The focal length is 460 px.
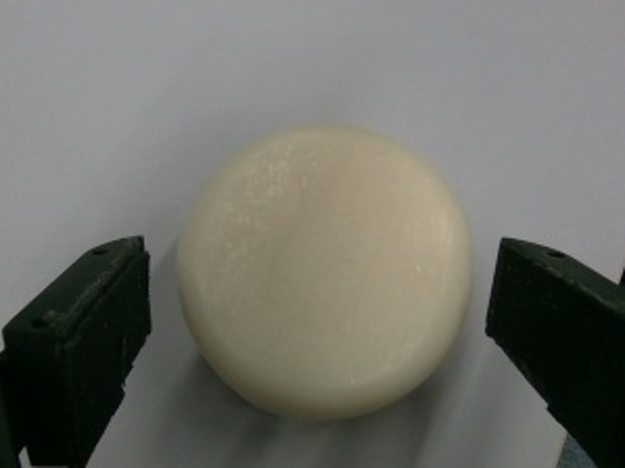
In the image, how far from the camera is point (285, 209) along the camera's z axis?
0.099m

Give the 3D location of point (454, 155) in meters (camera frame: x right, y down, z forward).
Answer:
(0.045, -0.025, 0.147)

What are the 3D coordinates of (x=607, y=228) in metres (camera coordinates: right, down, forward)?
(0.087, -0.002, 0.141)

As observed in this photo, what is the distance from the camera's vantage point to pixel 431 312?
93mm

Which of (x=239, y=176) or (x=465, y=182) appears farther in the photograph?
(x=465, y=182)

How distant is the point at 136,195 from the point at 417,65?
0.103 m

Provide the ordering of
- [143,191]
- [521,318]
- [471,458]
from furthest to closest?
[143,191]
[471,458]
[521,318]

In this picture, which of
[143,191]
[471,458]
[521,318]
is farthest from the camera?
[143,191]

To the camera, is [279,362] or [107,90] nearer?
[279,362]

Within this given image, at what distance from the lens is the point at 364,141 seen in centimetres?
10.4

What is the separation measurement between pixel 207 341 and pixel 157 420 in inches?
1.74

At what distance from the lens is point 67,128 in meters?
0.147

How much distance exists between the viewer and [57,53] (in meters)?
0.156

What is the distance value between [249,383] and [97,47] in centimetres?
13.5

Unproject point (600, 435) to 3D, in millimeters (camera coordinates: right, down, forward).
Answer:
(43, 30, 71)

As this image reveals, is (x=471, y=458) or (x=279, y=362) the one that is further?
(x=471, y=458)

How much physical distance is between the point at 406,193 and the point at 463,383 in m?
0.059

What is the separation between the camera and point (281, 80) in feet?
0.506

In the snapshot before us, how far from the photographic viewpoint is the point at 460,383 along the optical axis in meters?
0.126

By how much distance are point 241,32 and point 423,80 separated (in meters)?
0.066

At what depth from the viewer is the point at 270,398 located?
0.295 feet

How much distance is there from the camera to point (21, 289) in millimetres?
130

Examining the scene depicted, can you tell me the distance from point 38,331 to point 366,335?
0.058 metres
